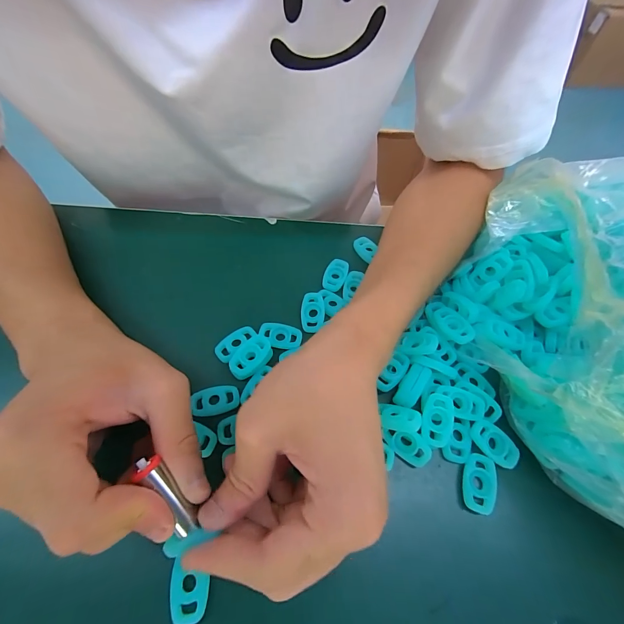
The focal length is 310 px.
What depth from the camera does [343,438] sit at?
0.138 meters

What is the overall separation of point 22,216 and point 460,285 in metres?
0.336

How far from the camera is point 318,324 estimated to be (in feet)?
0.788

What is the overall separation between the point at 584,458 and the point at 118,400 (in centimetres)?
24.4

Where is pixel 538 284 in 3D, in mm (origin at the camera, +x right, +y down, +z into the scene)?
(167, -20, 231)

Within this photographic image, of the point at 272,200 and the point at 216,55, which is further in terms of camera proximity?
the point at 272,200

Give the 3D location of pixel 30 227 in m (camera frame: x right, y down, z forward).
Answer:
(-0.207, -0.062, 0.230)

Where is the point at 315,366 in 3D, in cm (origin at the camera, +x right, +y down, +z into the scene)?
(0.2, 2.7, 15.5)

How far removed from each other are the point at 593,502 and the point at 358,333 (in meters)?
0.164

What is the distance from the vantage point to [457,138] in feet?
0.747

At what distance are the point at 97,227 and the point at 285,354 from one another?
21.9 cm

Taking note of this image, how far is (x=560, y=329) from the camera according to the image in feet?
0.747

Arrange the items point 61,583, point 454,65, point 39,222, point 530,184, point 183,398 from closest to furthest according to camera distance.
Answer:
1. point 183,398
2. point 454,65
3. point 530,184
4. point 39,222
5. point 61,583

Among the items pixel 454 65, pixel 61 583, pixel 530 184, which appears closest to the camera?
pixel 454 65

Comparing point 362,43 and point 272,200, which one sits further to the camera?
point 272,200

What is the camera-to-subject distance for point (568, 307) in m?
0.226

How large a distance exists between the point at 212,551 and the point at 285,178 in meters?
0.249

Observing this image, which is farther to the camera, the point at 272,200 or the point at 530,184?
the point at 272,200

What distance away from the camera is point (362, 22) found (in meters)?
0.179

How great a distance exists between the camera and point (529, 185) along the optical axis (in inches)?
8.70

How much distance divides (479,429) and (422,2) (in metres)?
0.249

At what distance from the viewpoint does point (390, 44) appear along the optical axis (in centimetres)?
18.4

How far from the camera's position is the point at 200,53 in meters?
0.181
